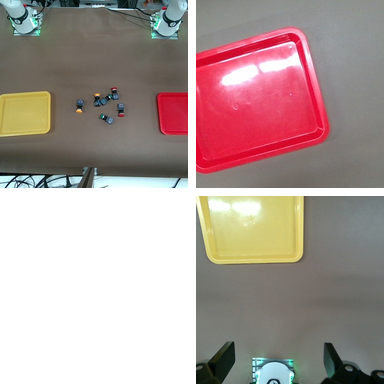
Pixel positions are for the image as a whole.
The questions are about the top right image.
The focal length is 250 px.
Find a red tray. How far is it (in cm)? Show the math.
Location: (245, 99)
Endpoints: (229, 43), (261, 159)
Span in the image = √((261 − 229)² + (159 − 43)²) = 120 px
True span ≈ 26.5 cm
Depth = focal length × true span ÷ span in the image = 250 × 26.5 ÷ 120 = 55.2 cm
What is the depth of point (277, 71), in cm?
56.8
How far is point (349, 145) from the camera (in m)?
0.590
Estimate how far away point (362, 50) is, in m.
0.562
